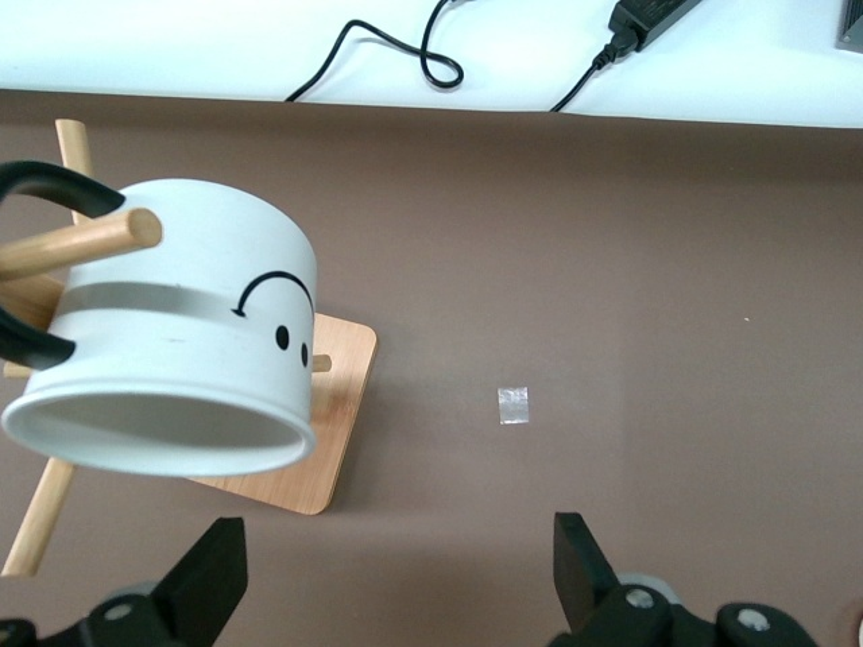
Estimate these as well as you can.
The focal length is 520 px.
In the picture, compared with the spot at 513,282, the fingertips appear lower.
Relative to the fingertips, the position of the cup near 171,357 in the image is higher.
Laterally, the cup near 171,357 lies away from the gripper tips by 66mm to the left.
